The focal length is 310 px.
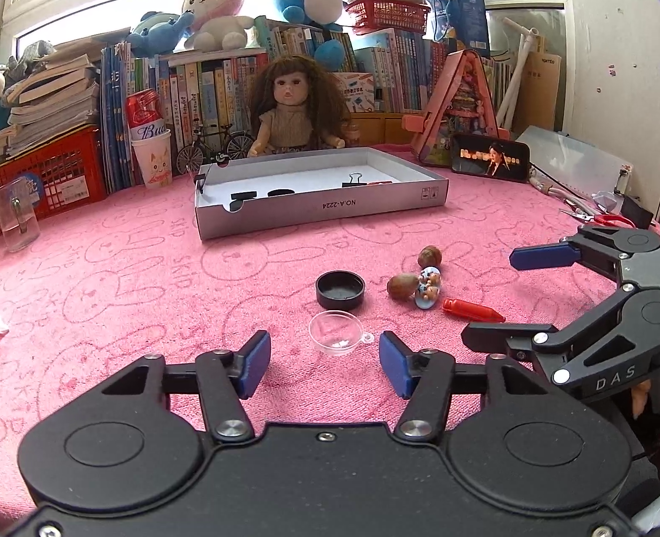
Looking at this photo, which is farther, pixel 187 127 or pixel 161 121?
pixel 187 127

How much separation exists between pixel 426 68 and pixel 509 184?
44.7 cm

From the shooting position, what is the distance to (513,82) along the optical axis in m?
0.650

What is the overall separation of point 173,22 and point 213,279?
0.601m

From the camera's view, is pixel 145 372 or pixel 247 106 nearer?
pixel 145 372

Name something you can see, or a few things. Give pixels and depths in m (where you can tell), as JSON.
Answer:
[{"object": "clear plastic half-shell", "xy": [337, 332]}, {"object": "phone", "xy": [490, 157], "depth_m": 0.518}, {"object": "black cap", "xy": [340, 289], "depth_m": 0.222}, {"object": "paper cup", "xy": [154, 162], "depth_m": 0.470}, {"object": "shallow white box lid", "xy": [320, 202], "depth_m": 0.321}, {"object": "blue bear hair clip", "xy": [427, 286], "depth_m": 0.211}]

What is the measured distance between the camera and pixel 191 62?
0.484 m

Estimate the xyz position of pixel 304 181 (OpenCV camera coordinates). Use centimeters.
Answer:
(-3.9, -13.3, 46.6)

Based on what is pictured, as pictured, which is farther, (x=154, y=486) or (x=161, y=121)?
(x=161, y=121)

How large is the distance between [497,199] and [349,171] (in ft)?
0.814

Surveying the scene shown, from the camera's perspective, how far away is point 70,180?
1.410 ft

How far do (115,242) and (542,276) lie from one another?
17.72 inches

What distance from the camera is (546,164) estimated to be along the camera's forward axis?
21.66 inches

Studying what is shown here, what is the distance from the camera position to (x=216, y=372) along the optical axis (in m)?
0.086

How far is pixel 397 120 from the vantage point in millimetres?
692

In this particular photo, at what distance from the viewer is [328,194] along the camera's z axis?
319 millimetres

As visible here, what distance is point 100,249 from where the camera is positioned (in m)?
0.291

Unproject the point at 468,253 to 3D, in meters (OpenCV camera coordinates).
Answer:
(0.132, -0.013, 0.278)
